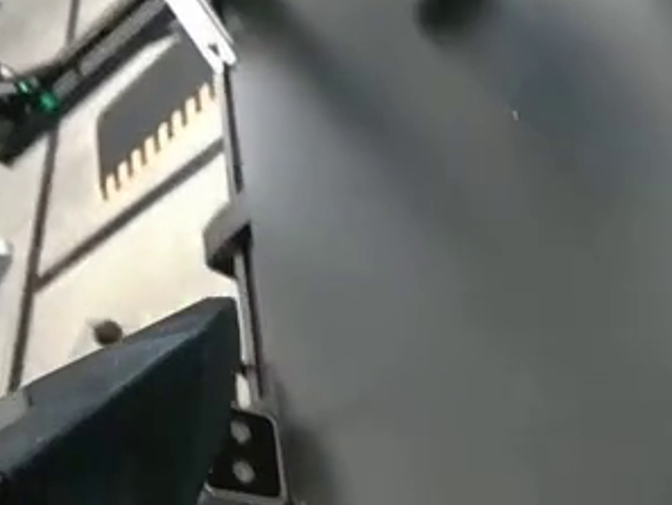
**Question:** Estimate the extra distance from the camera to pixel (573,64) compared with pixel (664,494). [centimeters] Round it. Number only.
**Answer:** 10

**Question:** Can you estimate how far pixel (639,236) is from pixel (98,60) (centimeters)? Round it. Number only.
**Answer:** 53

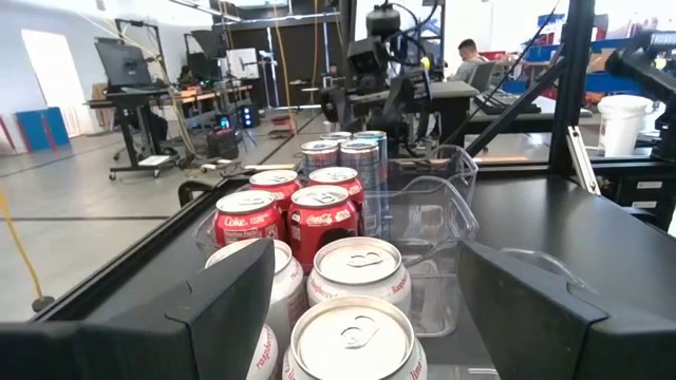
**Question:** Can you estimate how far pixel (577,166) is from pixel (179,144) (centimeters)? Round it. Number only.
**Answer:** 427

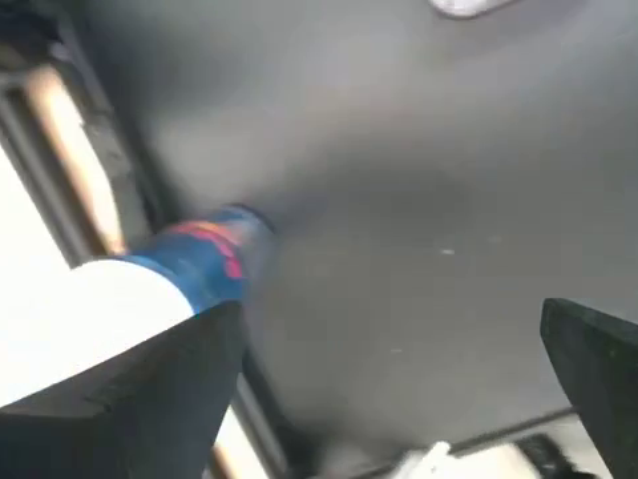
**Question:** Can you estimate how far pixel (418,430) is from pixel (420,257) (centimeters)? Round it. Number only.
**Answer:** 13

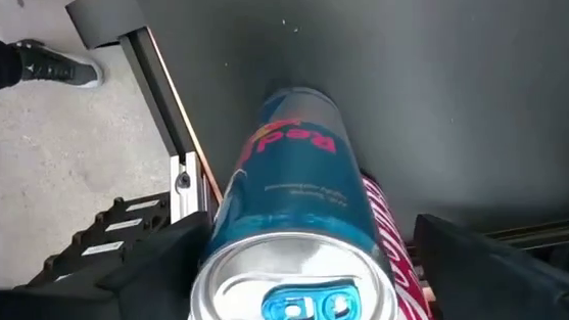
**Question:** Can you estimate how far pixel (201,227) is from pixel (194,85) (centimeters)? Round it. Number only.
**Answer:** 12

